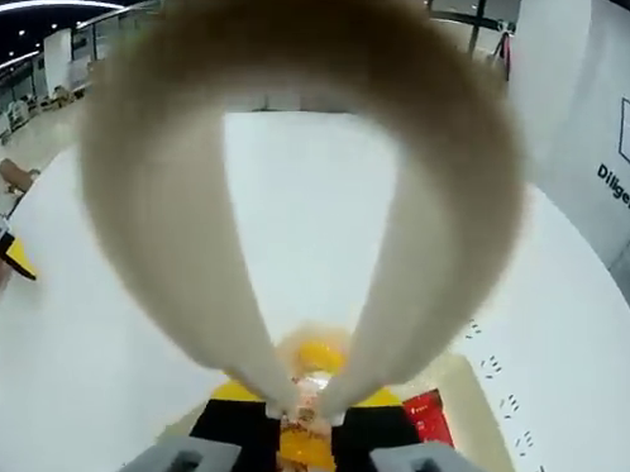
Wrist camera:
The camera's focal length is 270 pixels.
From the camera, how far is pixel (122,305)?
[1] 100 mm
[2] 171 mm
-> 2
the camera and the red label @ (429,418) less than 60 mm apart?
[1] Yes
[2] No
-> 2
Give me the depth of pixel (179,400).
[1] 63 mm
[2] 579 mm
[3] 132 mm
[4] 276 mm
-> 3
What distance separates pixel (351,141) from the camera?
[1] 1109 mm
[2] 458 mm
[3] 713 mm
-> 2
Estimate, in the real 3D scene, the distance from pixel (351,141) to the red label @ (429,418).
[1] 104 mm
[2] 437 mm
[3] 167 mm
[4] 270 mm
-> 2
